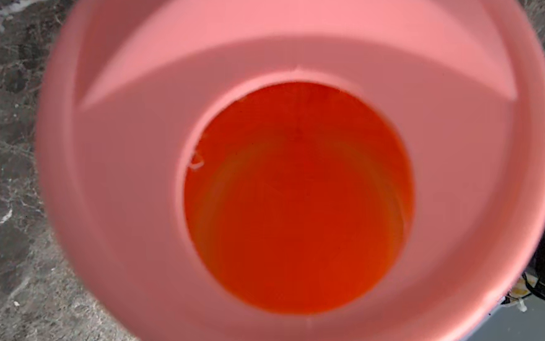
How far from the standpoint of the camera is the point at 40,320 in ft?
0.988

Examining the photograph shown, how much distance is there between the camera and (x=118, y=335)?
32.0cm

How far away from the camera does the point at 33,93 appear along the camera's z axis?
10.70 inches

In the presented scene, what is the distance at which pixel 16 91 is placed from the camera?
269 millimetres

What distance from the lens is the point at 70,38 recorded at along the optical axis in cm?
6.8

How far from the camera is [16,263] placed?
28.9 centimetres

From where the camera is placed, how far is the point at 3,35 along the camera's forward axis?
0.261 meters

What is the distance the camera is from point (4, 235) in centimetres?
28.4
